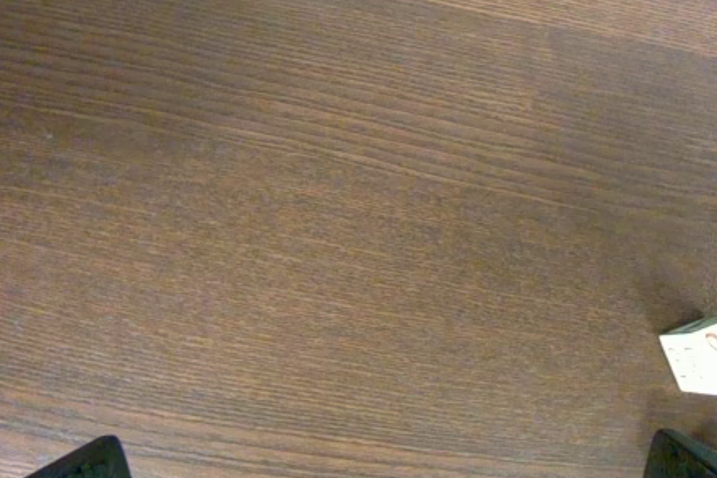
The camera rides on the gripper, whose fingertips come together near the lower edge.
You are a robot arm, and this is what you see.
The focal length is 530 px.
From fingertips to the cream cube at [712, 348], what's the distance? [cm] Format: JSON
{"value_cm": 21.1}
